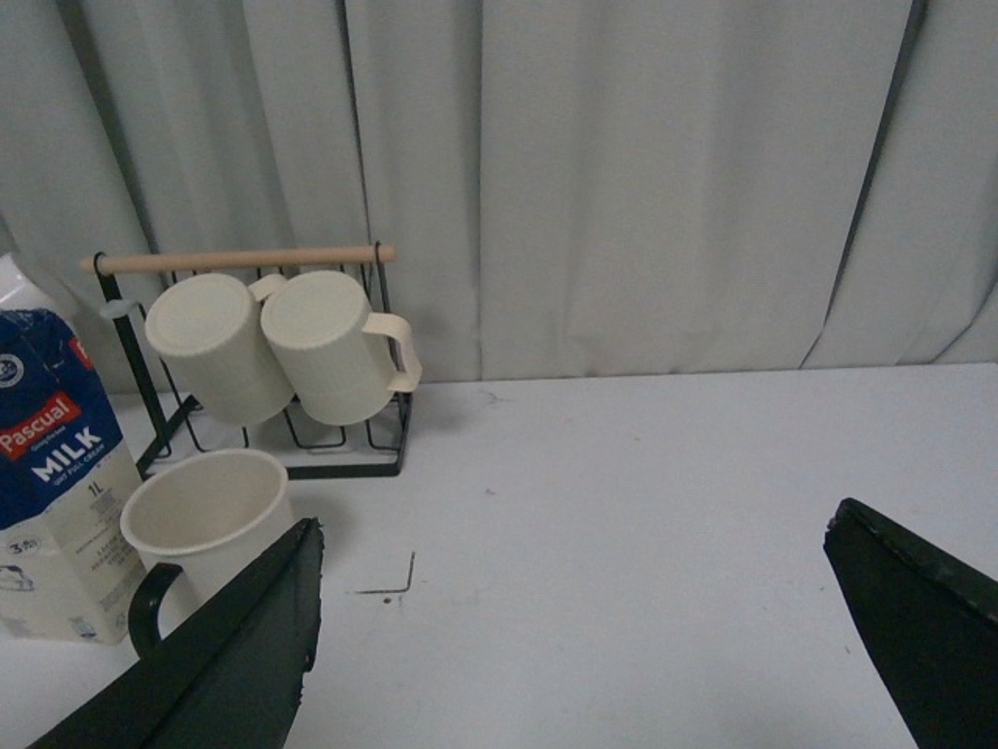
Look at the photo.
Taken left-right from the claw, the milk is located 249 millimeters left.
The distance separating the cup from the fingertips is 381 millimeters.
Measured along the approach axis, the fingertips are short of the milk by 188 millimeters.
